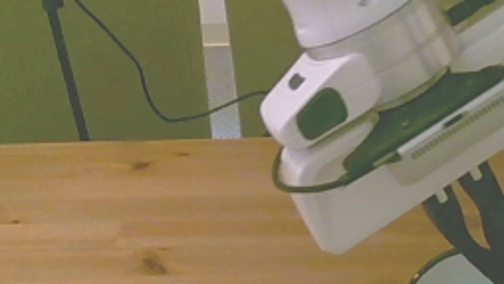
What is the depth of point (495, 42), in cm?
48.3
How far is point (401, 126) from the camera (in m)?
0.490
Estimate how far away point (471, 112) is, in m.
0.496
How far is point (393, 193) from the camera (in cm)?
50.2
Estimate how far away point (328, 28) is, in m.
0.442
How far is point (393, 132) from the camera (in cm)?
49.1
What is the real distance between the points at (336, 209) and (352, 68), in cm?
9.6
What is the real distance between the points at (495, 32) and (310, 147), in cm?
13.6
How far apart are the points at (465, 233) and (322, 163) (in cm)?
12.1
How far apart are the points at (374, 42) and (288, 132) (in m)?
0.071
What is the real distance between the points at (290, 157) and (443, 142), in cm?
10.0
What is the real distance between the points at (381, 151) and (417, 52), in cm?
7.4
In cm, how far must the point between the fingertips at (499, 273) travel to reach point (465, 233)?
5.4
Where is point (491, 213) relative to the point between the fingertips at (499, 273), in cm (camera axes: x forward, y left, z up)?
-3.2, 1.3, 4.4
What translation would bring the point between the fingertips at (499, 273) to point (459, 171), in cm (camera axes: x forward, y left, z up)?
-4.9, 3.8, 7.2
